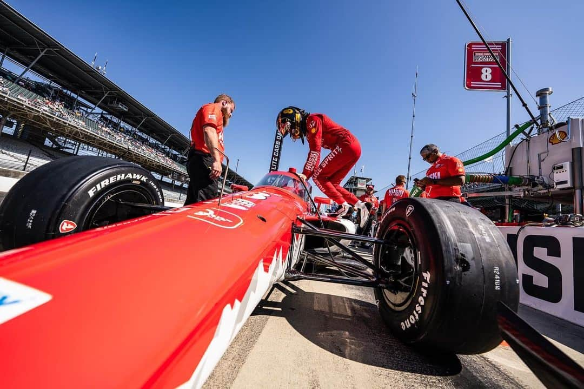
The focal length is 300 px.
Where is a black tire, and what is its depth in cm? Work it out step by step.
Location: (444, 276)
Edges: (411, 198), (476, 353)
Size in pixels = √((476 - 411)² + (353 - 198)²) = 168 px
Physical size ≈ 65.3 cm
Distance from the camera = focal length · physical size / size in pixels = 300 · 65.3 / 168 = 116.6 cm
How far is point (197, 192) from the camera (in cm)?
205.9
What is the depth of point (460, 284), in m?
1.105
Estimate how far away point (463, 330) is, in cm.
110.1
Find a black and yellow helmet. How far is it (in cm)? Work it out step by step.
Location: (292, 123)
Edges: (284, 109), (303, 143)
Size in pixels = √((303 - 284)² + (143 - 109)²) = 39 px
Physical size ≈ 33.9 cm
Distance from the camera = focal length · physical size / size in pixels = 300 · 33.9 / 39 = 260.8 cm
